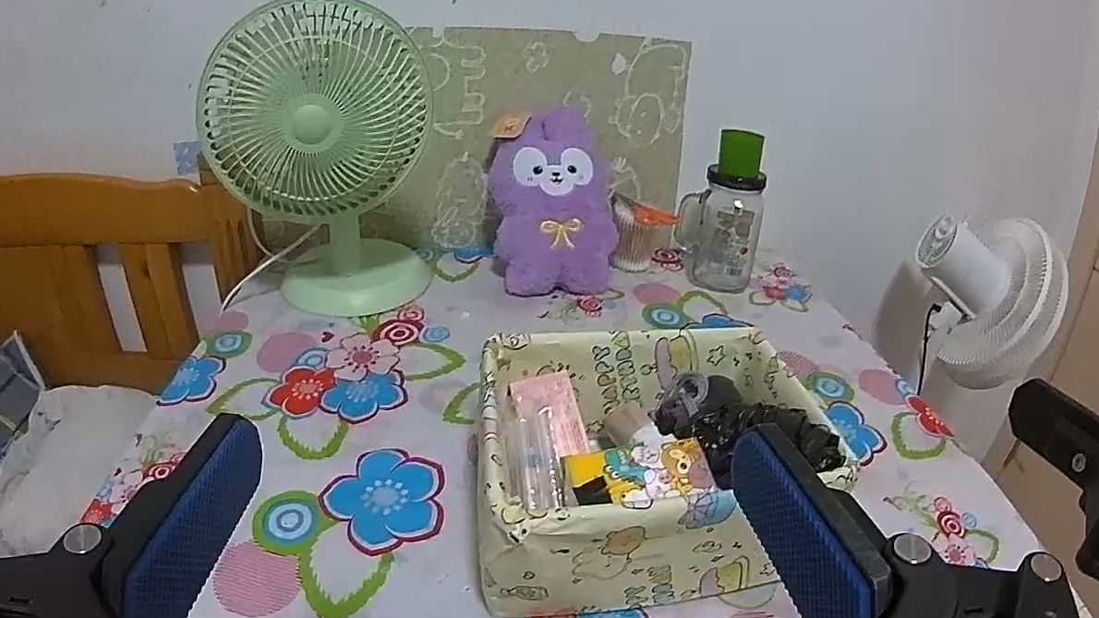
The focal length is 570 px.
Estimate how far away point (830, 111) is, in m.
0.708
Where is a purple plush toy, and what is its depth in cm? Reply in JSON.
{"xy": [546, 180], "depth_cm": 63.1}
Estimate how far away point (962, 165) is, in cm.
74.4
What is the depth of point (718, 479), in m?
0.305
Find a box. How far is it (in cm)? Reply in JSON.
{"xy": [572, 559], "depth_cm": 23.9}
